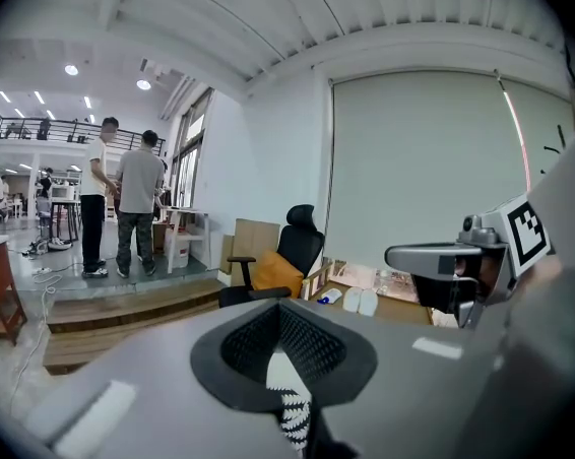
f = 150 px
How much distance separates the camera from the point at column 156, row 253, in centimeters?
194.1 centimeters

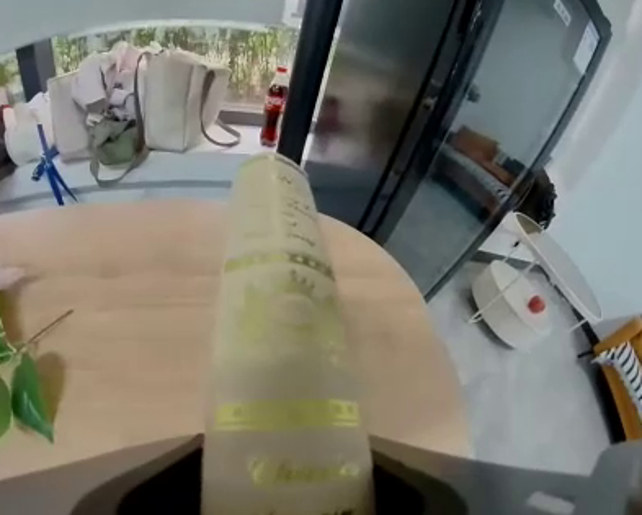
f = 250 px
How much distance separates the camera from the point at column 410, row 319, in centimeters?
30.3 centimeters

